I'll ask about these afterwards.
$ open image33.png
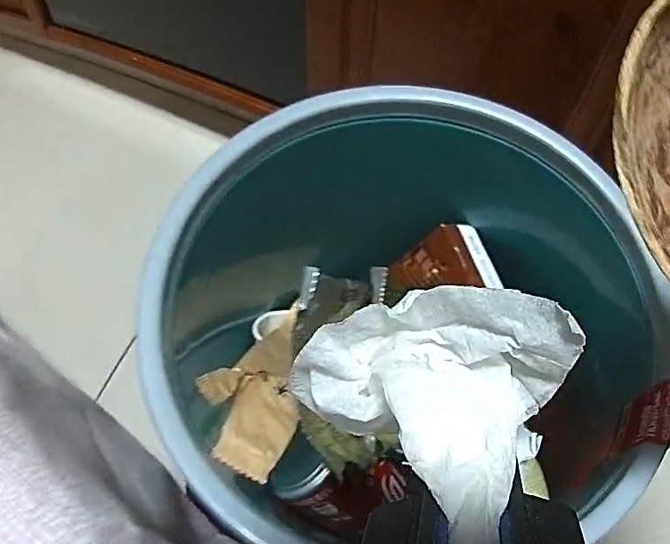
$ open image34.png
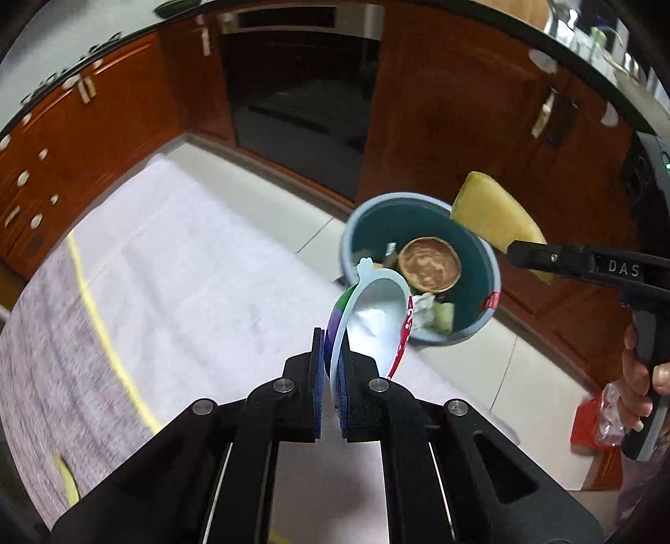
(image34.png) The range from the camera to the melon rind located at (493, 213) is 6.0 inches.
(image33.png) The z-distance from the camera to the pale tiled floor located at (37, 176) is 32.5 inches.
